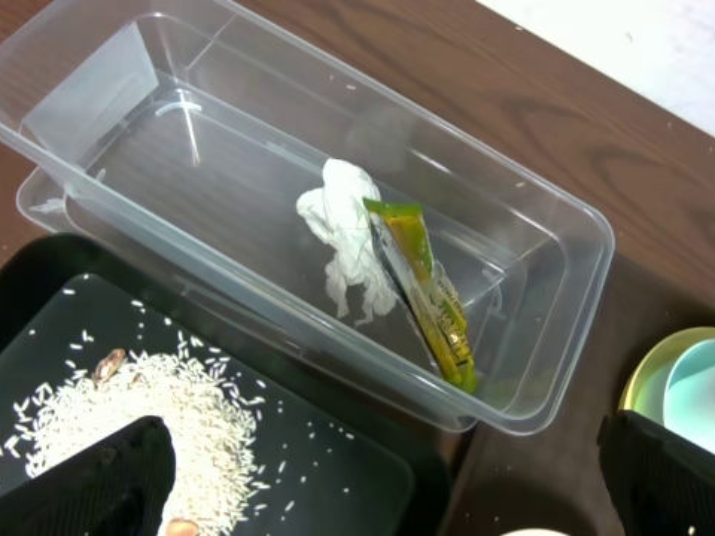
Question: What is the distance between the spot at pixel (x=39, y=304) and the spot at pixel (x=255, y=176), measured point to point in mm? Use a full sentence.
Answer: The distance of the spot at pixel (x=39, y=304) from the spot at pixel (x=255, y=176) is about 156 millimetres.

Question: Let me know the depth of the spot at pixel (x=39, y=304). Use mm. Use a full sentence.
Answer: From the lens, the spot at pixel (x=39, y=304) is about 297 millimetres away.

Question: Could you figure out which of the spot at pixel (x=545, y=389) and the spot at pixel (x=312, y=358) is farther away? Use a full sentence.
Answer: Of the spot at pixel (x=545, y=389) and the spot at pixel (x=312, y=358), the one with the larger depth is the spot at pixel (x=312, y=358).

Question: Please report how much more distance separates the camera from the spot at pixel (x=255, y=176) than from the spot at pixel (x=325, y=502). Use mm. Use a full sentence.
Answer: From the camera, the spot at pixel (x=255, y=176) is more distant than the spot at pixel (x=325, y=502) by 71 millimetres.

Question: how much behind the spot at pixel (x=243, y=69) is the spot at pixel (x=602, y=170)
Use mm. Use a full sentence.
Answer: The spot at pixel (x=602, y=170) is more remote from the camera than the spot at pixel (x=243, y=69) by 96 millimetres.

